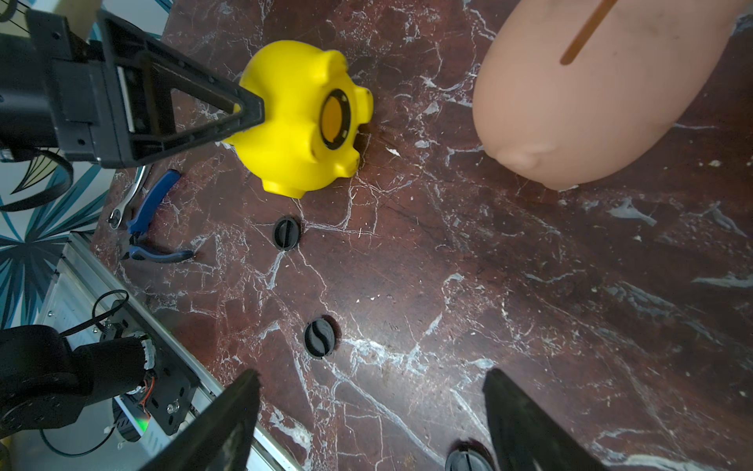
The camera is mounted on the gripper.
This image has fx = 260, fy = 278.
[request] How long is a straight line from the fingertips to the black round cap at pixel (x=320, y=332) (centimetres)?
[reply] 18.0
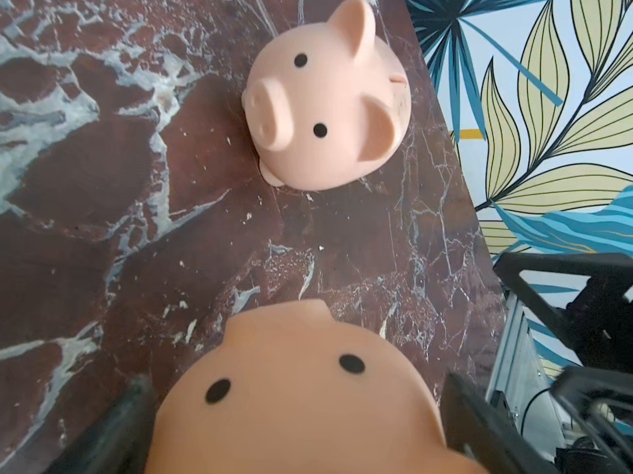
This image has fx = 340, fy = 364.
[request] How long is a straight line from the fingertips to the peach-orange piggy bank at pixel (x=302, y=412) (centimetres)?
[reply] 1.3
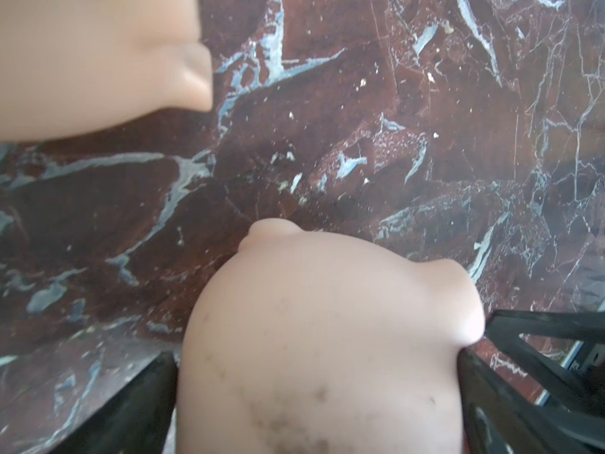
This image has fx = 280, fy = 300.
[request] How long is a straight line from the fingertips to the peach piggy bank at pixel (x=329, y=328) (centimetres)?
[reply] 2.7
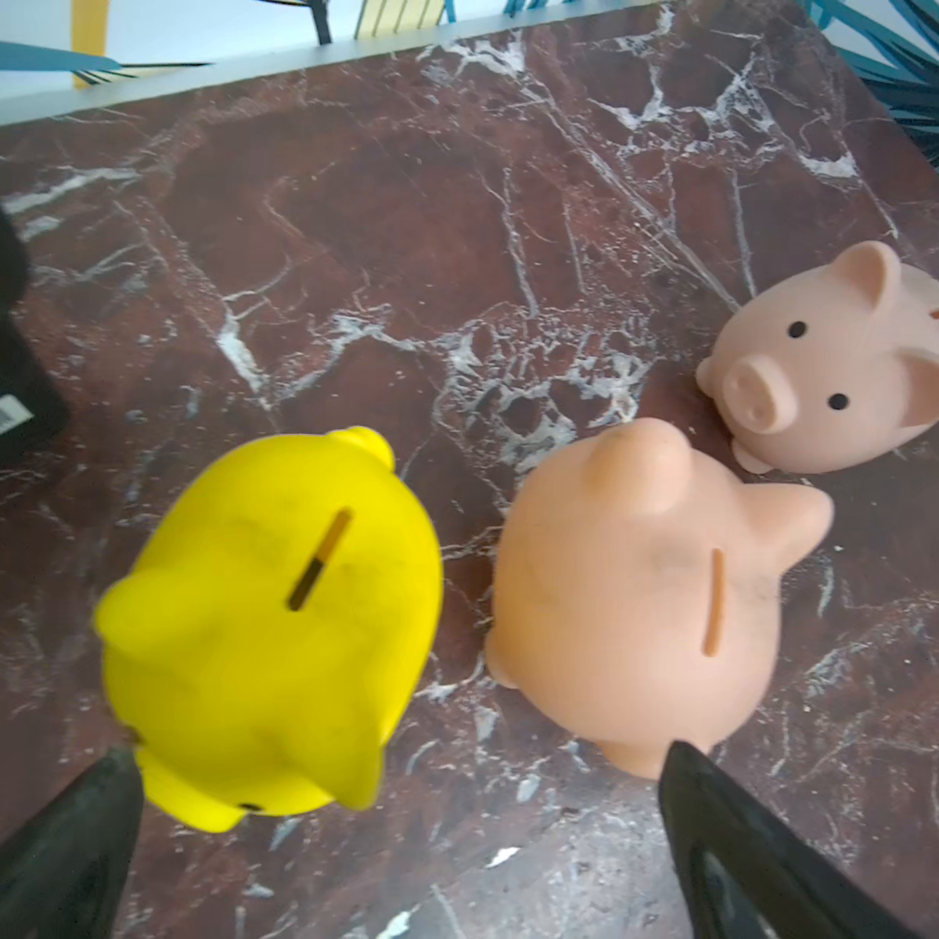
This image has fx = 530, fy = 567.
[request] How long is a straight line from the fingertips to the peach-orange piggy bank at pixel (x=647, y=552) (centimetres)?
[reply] 11.9
